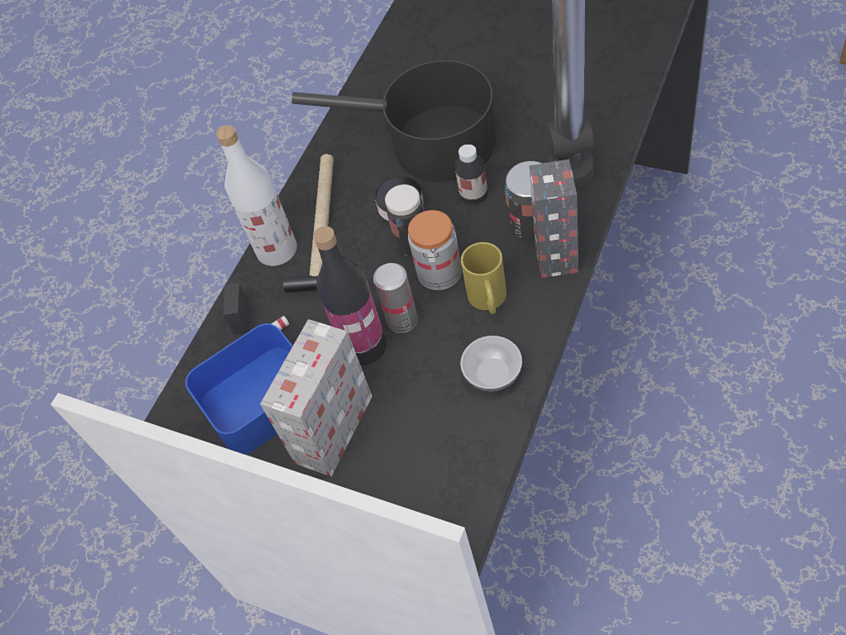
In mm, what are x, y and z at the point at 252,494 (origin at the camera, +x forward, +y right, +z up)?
(1392, -241, -249)

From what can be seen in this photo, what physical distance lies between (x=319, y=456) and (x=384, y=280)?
0.959 ft

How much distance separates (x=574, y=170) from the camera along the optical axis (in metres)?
1.743

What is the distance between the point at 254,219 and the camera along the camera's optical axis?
1658mm

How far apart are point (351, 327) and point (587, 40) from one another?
33.24 inches

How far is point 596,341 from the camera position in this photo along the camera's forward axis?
2365 millimetres

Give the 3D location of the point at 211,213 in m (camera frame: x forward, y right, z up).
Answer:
(2.772, -0.596, 0.292)

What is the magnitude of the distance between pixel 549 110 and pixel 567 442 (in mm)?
768

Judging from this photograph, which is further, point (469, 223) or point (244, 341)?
point (469, 223)

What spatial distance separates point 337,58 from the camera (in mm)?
3056

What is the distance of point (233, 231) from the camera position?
2.723m

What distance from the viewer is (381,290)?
1546 millimetres

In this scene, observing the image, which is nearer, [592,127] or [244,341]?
[244,341]

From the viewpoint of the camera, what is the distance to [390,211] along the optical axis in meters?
1.640

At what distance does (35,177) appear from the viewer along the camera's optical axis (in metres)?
2.955

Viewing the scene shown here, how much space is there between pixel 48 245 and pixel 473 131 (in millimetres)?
1569

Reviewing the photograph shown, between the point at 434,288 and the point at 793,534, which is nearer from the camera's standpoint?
the point at 434,288
